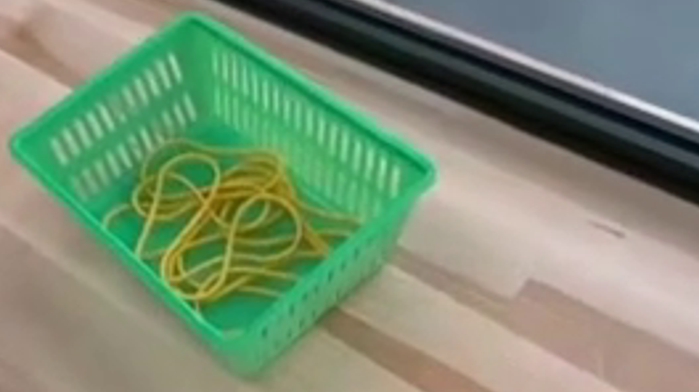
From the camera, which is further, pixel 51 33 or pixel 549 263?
pixel 51 33

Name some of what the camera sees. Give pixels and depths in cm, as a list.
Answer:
- green basket (223, 184): 40.2 cm

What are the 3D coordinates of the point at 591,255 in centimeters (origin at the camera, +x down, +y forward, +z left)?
(2.6, 38.9, -9.9)

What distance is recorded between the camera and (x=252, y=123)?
41.9 centimetres

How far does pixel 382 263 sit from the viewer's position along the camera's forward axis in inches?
14.94

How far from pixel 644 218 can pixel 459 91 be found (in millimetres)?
104

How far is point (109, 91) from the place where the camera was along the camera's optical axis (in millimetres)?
390

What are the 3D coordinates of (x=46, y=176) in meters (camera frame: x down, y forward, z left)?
(-0.009, 0.351, 0.128)

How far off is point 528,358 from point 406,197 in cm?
8.4

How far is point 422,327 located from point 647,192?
119 millimetres

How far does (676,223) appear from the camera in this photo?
39.8cm

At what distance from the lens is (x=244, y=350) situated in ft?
1.065

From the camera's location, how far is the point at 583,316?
0.370 metres

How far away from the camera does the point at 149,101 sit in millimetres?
411

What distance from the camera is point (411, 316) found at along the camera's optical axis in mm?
371

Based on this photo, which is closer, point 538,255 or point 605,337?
point 605,337

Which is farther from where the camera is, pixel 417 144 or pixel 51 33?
pixel 51 33

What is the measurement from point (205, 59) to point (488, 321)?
179 millimetres
